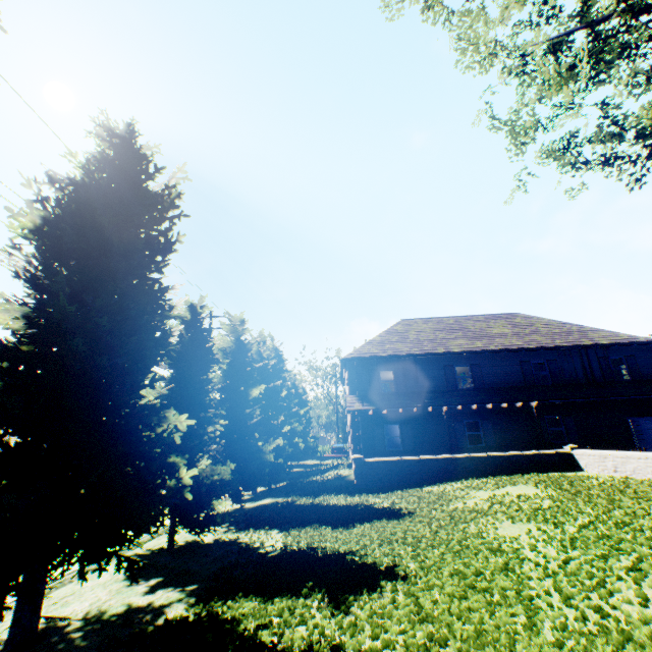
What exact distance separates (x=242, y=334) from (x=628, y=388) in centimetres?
2369

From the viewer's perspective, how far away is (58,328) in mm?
6844

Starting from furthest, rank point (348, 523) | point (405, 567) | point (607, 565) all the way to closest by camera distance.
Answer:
1. point (348, 523)
2. point (405, 567)
3. point (607, 565)

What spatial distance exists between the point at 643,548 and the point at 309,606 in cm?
559

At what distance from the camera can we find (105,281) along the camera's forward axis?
27.2 feet

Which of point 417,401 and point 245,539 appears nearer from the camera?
point 245,539

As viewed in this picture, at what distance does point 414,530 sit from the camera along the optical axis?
838cm

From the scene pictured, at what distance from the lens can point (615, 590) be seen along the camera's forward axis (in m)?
4.29

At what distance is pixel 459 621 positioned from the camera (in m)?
4.13

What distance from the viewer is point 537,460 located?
15.1m

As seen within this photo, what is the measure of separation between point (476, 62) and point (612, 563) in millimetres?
20067

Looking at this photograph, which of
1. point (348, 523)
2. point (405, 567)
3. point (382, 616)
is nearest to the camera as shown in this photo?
point (382, 616)

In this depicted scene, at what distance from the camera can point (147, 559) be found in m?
10.1

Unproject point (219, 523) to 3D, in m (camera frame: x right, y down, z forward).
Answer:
(-3.78, 6.99, 11.56)

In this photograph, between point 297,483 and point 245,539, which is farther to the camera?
point 297,483

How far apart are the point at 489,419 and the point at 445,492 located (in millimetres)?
9699

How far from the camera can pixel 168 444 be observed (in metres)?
11.6

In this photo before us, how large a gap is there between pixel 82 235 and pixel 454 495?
45.4 ft

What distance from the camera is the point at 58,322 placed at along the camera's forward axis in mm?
6812

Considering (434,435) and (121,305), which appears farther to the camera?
(434,435)

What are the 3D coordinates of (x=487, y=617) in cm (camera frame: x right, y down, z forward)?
(205, 371, 414)

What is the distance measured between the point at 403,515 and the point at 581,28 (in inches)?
718

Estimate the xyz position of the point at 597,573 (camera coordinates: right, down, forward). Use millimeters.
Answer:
(3959, 3603, 4754)
